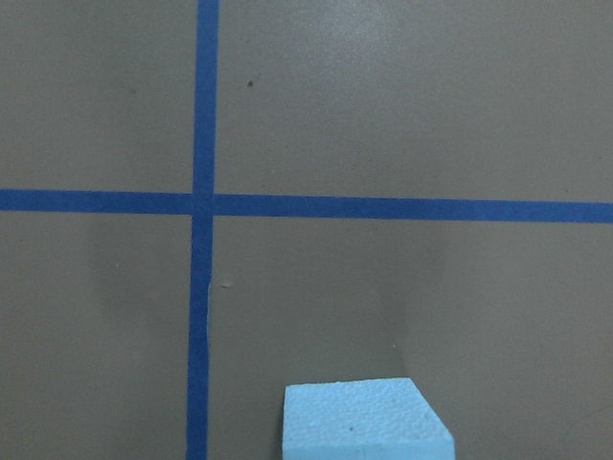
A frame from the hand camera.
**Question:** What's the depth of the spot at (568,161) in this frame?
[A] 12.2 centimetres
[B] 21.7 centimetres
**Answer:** B

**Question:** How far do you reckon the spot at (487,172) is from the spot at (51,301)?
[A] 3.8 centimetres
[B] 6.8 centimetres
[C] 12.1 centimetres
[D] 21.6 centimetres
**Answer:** D

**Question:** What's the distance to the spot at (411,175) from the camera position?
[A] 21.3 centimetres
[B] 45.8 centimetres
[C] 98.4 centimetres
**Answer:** A

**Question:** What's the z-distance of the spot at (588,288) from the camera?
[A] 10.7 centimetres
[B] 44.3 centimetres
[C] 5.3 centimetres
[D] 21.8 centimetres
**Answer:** D

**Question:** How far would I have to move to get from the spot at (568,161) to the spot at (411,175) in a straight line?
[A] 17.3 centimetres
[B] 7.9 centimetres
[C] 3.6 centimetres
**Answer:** B

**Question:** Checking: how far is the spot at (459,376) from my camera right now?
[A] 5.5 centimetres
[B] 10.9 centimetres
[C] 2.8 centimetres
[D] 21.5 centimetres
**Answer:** D

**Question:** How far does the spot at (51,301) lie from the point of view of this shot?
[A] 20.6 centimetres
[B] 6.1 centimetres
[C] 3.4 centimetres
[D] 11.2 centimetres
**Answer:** A

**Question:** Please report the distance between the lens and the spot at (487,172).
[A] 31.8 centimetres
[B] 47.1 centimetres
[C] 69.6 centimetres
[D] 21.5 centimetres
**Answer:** D

